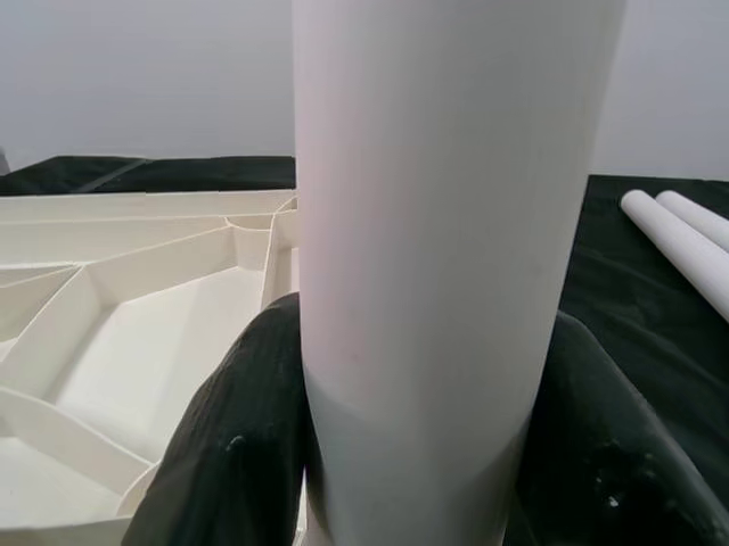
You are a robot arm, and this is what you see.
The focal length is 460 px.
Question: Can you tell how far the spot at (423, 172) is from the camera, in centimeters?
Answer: 5.1 centimeters.

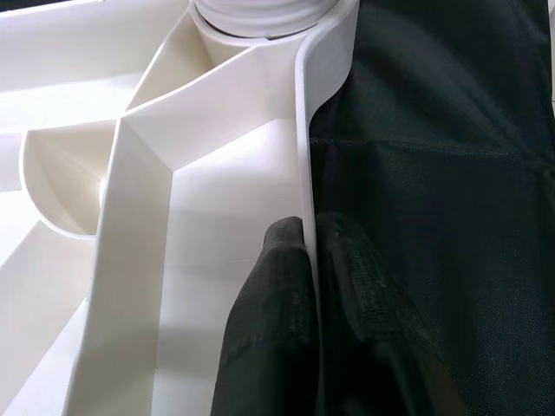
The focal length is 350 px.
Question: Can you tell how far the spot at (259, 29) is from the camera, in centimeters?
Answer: 10.9 centimeters.

